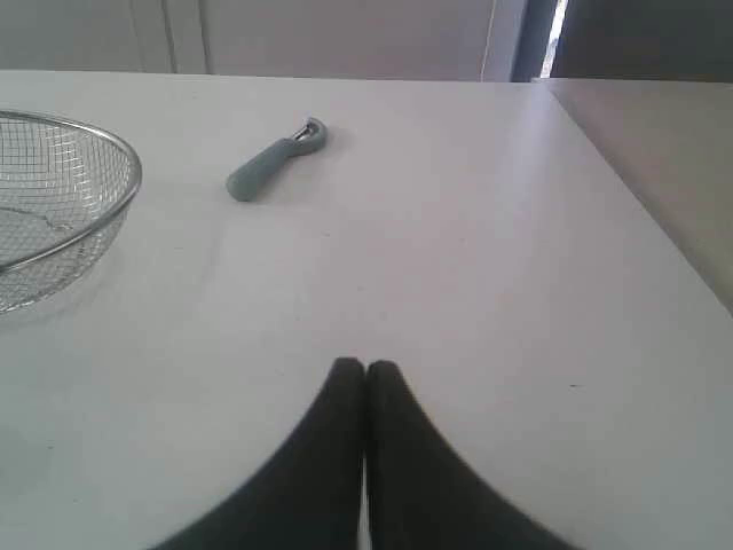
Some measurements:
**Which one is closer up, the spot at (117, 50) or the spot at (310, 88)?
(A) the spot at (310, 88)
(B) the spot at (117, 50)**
(A)

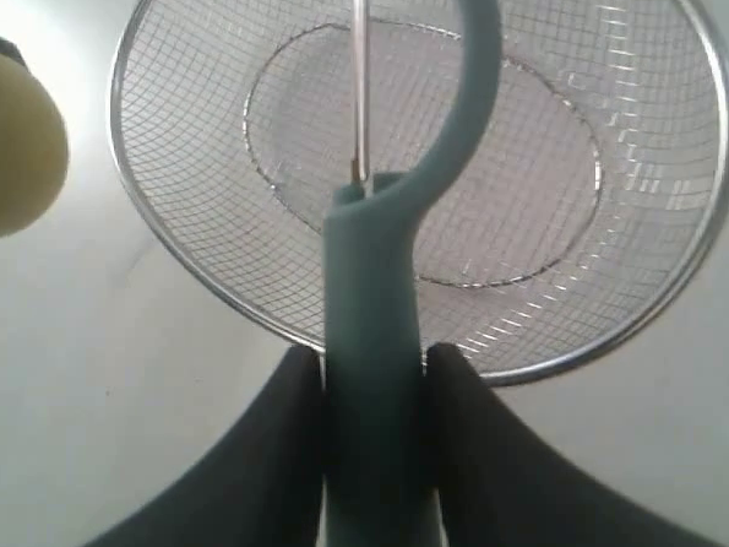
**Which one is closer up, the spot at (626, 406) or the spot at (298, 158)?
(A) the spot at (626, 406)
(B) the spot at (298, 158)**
(A)

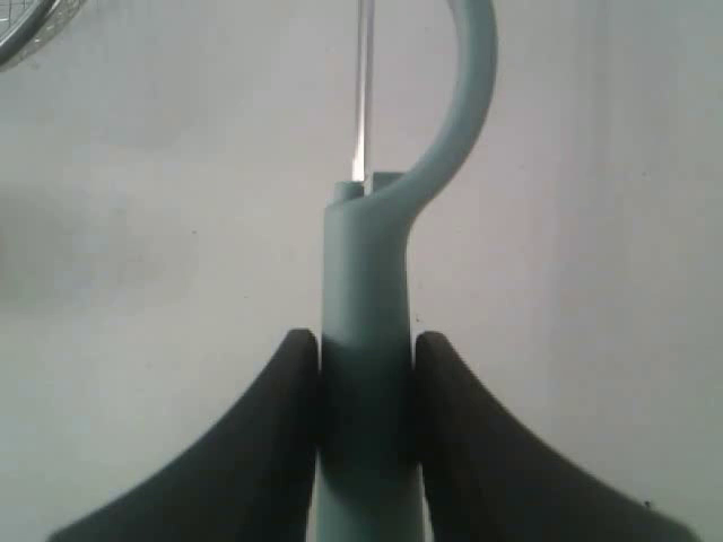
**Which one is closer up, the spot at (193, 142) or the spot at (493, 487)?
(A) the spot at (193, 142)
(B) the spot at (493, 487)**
(B)

